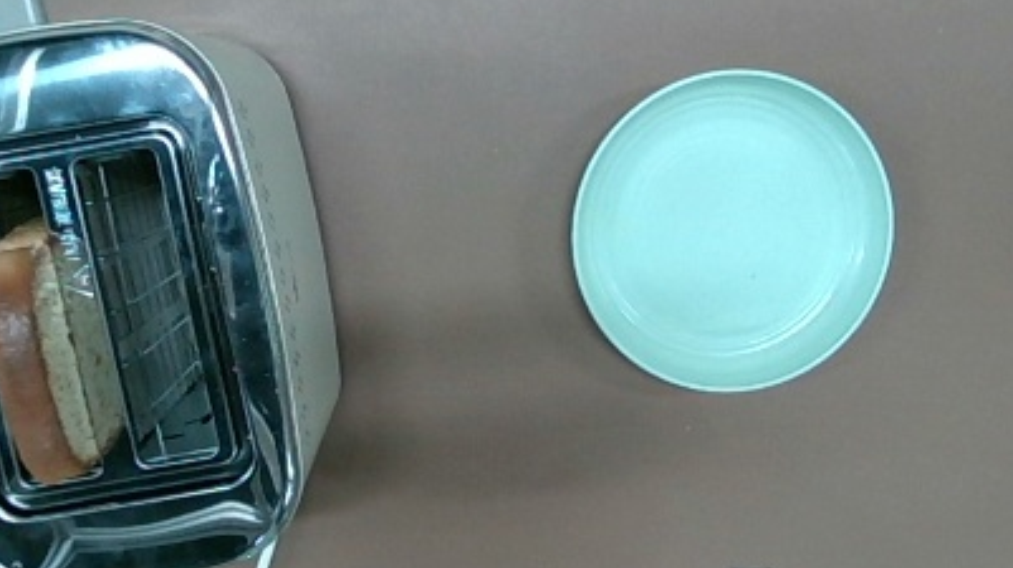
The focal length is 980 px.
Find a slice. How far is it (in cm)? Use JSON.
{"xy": [51, 357], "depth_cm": 38.5}
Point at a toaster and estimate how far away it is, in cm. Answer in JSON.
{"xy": [125, 135], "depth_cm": 40.8}
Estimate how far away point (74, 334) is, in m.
0.41
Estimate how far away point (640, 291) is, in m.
0.61
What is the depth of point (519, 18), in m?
0.59
